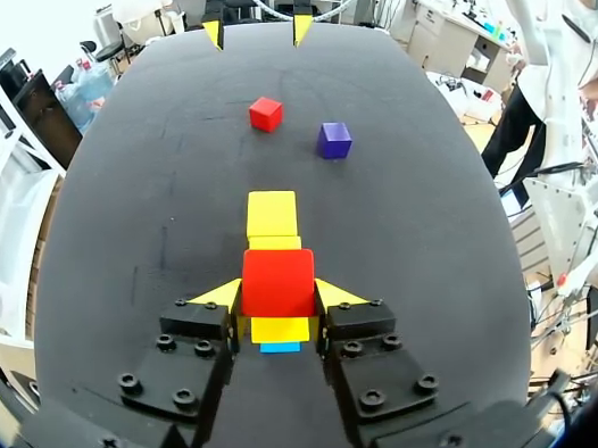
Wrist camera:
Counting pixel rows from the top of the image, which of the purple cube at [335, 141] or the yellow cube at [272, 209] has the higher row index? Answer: the yellow cube
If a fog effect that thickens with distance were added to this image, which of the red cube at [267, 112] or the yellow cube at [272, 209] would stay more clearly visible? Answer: the yellow cube
